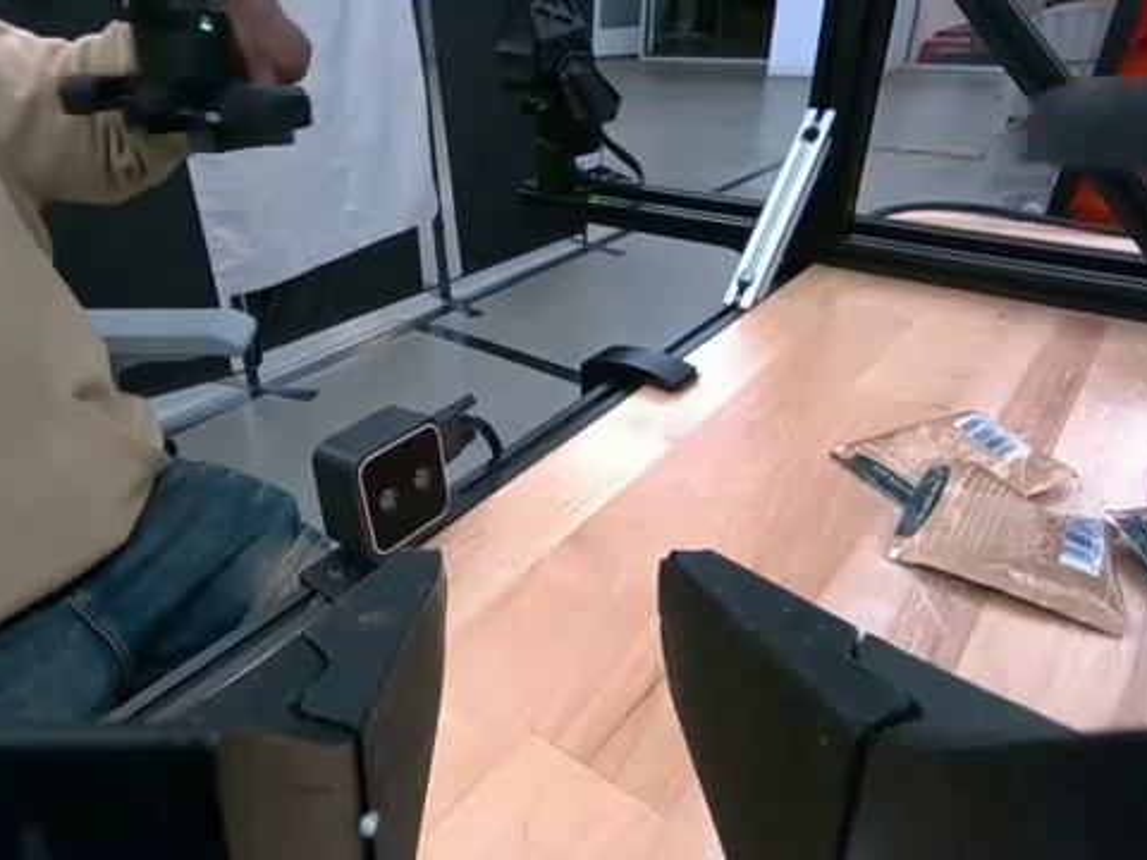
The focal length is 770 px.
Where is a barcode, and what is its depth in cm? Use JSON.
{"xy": [995, 440], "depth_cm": 35.3}
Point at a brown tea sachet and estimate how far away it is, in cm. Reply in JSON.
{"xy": [1028, 550], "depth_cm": 28.9}
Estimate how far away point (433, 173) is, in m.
2.47
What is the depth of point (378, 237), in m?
2.40
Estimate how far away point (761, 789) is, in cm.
7.5
